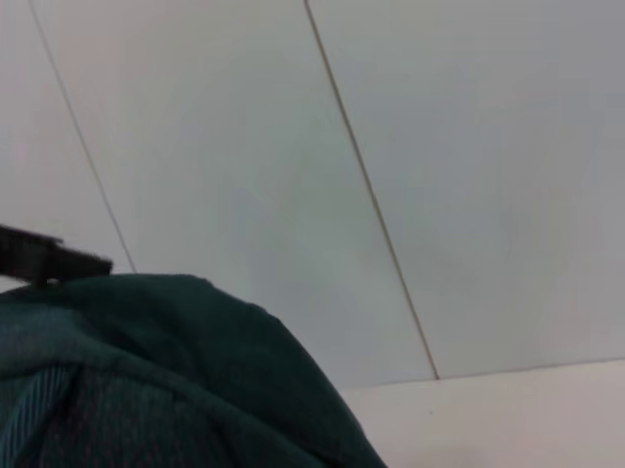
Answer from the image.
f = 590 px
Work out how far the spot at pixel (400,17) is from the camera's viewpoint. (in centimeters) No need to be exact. 47 cm
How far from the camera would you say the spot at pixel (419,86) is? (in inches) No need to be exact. 19 in
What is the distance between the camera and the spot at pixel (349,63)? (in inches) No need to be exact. 20 in
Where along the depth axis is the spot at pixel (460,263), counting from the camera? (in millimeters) 498 mm
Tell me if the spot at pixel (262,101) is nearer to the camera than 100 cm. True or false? true
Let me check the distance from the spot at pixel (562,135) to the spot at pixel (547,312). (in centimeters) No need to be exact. 14 cm
